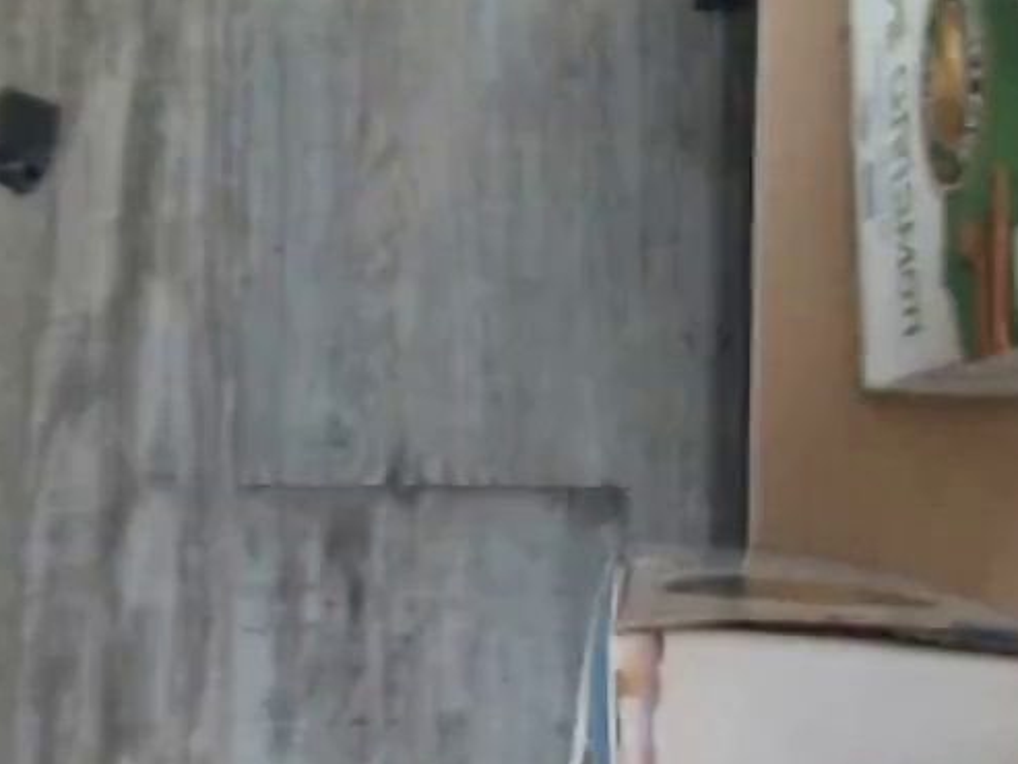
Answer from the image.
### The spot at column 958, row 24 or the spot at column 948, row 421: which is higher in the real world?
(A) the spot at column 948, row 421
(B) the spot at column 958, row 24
B

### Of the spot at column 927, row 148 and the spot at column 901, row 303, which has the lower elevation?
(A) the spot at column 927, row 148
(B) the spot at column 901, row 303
B

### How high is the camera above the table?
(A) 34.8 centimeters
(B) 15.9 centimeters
A

